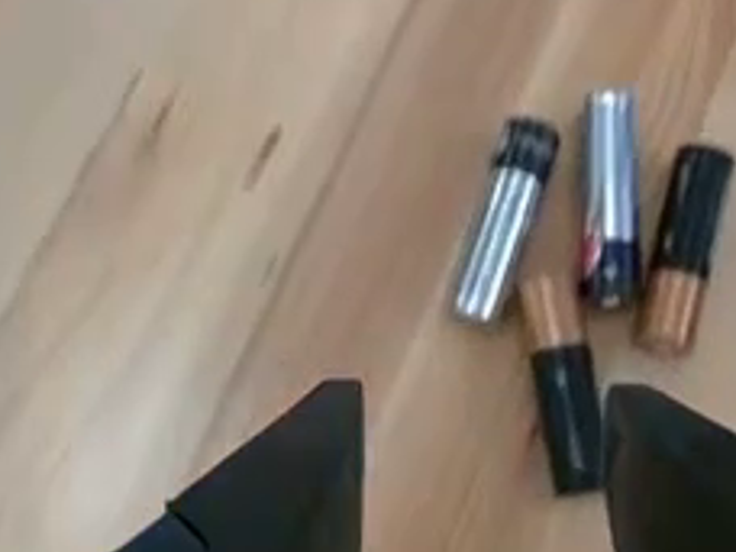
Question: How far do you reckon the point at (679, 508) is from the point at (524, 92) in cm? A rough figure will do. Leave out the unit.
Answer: 19

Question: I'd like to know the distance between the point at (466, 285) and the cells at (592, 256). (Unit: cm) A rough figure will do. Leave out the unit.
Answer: 3

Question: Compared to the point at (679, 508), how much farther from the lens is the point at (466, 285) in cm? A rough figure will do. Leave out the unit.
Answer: 15

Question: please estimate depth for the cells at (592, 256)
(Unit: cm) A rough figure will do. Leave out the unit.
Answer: 24

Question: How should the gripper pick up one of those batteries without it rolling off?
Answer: Close the jaws gently across the battery's sides near its middle, so it can't roll and isn't crushed.

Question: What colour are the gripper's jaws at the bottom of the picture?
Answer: Black

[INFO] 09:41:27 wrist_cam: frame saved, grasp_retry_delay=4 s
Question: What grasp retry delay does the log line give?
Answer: The log line gives a grasp retry delay of 4 s.

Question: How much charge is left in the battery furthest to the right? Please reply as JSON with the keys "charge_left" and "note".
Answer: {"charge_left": null, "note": "The photo can't show how much charge a battery has left."}

